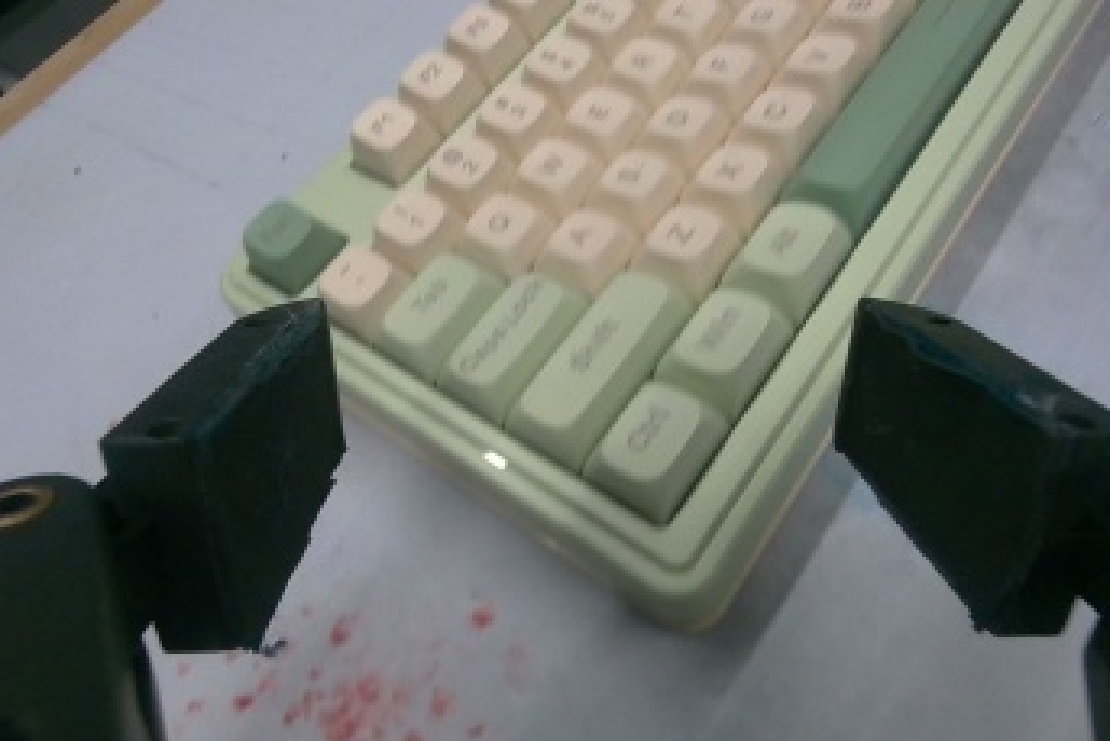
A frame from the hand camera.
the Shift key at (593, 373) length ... 39mm
